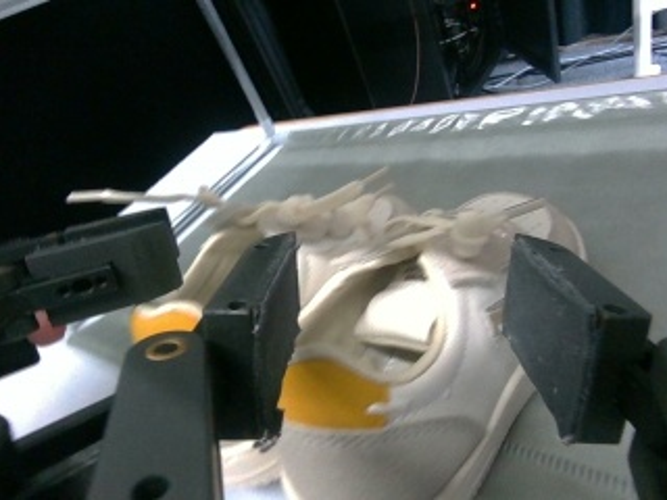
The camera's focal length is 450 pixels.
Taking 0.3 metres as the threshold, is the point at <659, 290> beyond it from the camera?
No
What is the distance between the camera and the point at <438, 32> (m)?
1.465 metres
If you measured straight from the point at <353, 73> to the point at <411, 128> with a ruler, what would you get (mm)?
1207 millimetres
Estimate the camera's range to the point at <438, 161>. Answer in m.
0.307 metres
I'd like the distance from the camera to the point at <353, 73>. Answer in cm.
147.3 centimetres
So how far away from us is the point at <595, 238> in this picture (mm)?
200 millimetres
